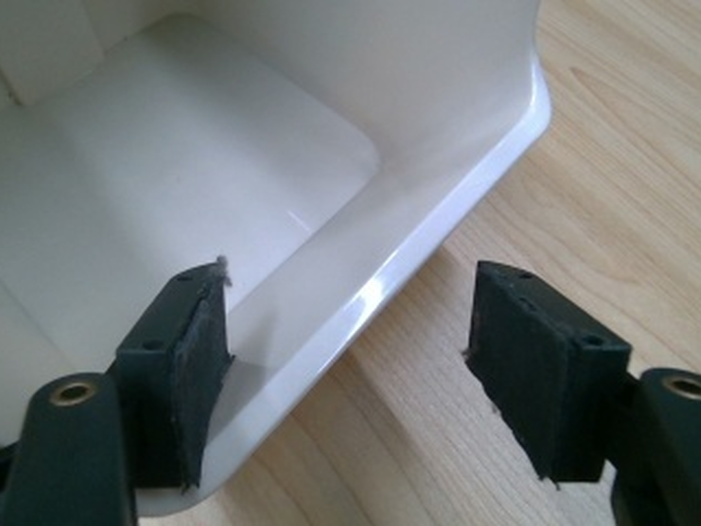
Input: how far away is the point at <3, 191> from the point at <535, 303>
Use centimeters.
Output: 17.2
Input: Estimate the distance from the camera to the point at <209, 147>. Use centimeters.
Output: 17.3
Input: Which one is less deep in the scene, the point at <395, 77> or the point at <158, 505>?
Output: point at <158, 505>
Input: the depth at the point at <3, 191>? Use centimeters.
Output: 15.6
